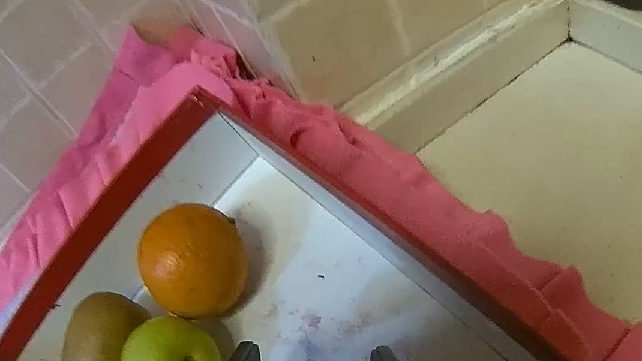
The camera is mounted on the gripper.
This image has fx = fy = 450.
### Hey, can you tell me if the small orange at (192,256) is wider than 5in?
[A] No
[B] Yes
[A]

### Which way does the pink cloth at (149,80) need to move relative to the camera to reach the small orange at (192,256), farther or closer?
[A] farther
[B] closer
[B]

### From the camera's viewpoint, does the green apple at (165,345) sit closer or farther than the pink cloth at (149,80)?
[A] closer
[B] farther
[A]

### To place the small orange at (192,256) at the horizontal centre of the image, should we move it left or right?
[A] right
[B] left
[A]

### is the green apple down or up from the small orange at (192,256) in the frame
[A] up
[B] down
[B]

### Give the horizontal direction the green apple has to move in to be centred in the image.
[A] right
[B] left
[A]

### Picture the camera frozen in place: which way must the pink cloth at (149,80) move to reach the horizontal centre of the image?
[A] left
[B] right
[B]

### The pink cloth at (149,80) remains still. In the picture, must the green apple travel down or up to get to it?
[A] down
[B] up
[B]

